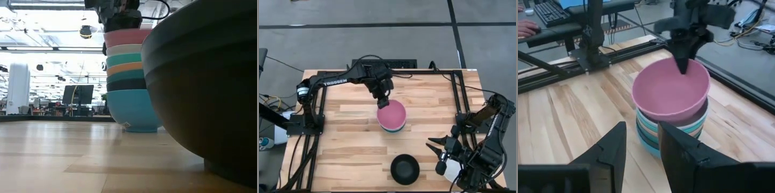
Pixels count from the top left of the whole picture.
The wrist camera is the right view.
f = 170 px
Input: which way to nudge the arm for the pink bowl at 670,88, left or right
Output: right
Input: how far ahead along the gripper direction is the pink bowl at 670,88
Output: 11.9 inches
